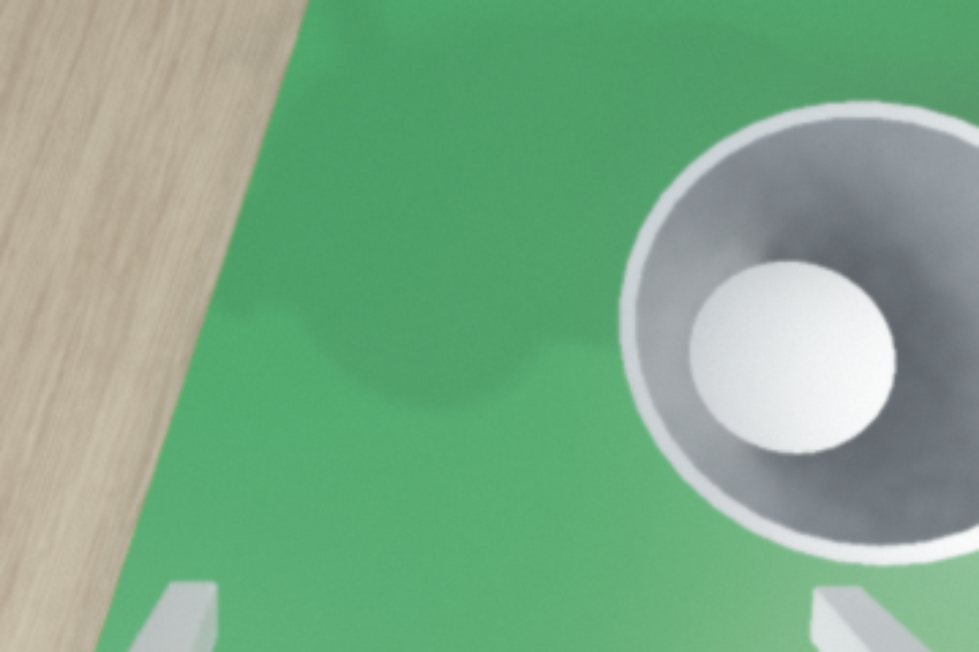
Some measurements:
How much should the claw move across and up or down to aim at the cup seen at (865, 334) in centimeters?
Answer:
11.5 cm right, 2.6 cm up.
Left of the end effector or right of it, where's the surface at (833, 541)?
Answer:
Right.
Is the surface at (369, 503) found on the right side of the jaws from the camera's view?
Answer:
No.
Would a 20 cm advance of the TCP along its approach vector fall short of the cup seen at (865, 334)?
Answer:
No.
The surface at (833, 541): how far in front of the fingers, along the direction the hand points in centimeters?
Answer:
0.6 cm.
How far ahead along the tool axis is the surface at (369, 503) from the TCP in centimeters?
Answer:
13.3 cm.
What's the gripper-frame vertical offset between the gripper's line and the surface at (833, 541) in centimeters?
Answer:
1.1 cm up.
